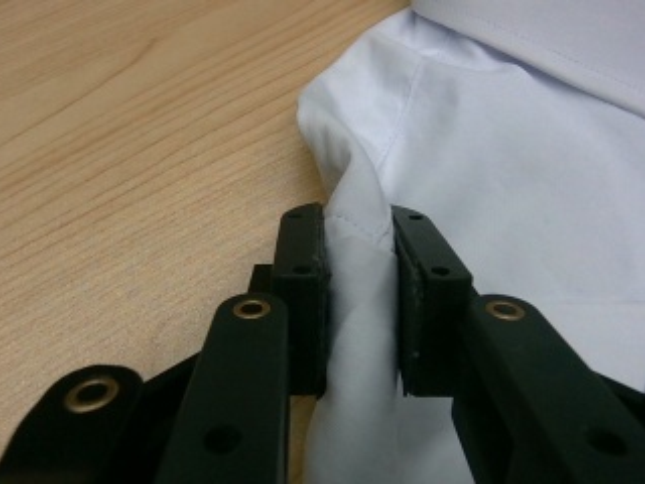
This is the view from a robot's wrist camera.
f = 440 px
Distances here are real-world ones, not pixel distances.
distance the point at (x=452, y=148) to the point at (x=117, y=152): 9.8 cm
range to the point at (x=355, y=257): 9.2 cm
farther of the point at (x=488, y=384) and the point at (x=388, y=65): the point at (x=388, y=65)
